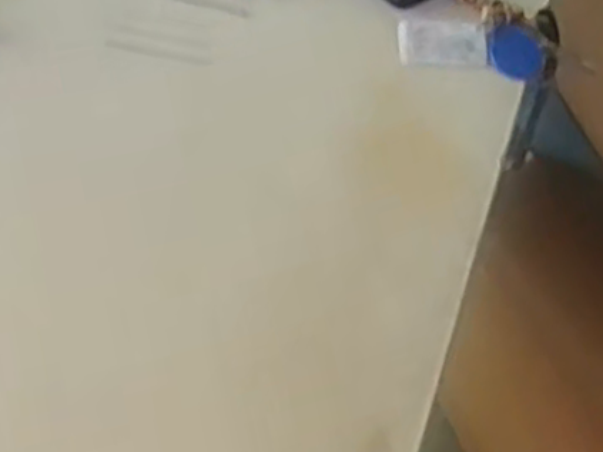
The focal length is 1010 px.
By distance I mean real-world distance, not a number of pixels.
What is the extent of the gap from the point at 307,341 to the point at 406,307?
4.9cm

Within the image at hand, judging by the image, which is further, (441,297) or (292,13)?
(292,13)

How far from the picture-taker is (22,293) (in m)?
0.473

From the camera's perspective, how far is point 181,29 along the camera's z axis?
1.835 feet

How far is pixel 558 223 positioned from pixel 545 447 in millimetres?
239

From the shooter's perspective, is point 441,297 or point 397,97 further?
point 397,97

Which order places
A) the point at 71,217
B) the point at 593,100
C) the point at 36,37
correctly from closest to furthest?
the point at 71,217 → the point at 36,37 → the point at 593,100

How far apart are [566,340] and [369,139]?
0.472m

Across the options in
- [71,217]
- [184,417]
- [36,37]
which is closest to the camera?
[184,417]

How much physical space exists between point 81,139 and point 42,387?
0.429ft

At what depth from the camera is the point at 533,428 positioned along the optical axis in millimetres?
1011

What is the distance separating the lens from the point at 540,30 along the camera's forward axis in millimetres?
579

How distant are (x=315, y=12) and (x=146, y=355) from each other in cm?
22.8

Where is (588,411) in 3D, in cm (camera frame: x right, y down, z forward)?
(25.9, 16.7, 91.7)

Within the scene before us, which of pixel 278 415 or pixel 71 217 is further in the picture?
pixel 71 217

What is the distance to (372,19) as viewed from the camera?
573mm

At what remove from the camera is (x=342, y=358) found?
0.460 meters

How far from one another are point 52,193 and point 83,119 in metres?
0.045

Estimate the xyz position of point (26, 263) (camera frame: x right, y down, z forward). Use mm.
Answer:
(-128, 17, 481)

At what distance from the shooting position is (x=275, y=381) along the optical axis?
456mm

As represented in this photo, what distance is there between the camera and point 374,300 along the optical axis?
0.474m

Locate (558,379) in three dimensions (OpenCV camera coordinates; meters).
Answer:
(0.239, 0.143, 0.943)

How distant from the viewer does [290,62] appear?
0.554 metres
